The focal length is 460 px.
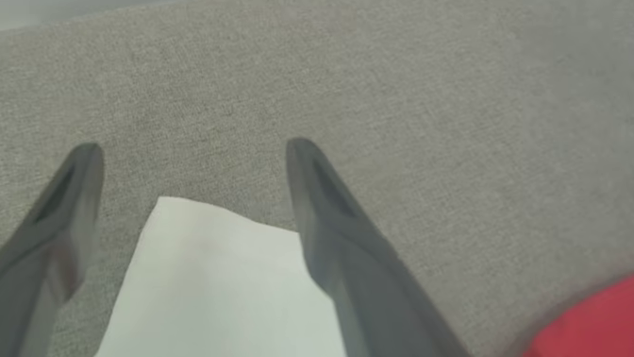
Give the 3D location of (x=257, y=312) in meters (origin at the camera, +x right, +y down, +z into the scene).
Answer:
(-0.026, 0.056, 0.204)

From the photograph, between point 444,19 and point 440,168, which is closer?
point 440,168

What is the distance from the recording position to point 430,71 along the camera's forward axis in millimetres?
288

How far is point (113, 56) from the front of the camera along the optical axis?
22.8 centimetres

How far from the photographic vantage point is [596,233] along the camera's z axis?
28.0cm

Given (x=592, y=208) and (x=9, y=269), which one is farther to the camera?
(x=592, y=208)

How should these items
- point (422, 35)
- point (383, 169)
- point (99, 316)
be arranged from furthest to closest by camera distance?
point (422, 35)
point (383, 169)
point (99, 316)

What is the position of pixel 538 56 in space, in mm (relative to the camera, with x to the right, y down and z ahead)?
(141, -80, 322)

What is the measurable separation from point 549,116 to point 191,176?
217 mm

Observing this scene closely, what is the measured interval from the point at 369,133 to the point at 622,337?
15.4cm

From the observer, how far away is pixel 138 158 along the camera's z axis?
0.21 m

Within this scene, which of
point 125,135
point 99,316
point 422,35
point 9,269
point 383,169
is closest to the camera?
point 9,269

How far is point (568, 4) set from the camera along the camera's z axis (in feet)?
1.18

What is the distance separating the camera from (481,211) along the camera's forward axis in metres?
0.26

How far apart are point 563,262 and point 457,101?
9.7cm

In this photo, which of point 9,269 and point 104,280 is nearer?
point 9,269

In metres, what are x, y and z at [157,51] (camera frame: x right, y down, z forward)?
(-0.086, -0.069, 0.237)

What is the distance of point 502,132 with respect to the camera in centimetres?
28.5

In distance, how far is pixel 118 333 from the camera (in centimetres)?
18.2

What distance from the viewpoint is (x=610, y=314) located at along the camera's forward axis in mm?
263

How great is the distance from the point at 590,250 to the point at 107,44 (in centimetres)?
27.7

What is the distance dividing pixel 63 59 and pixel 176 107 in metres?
0.07

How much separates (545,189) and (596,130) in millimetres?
65
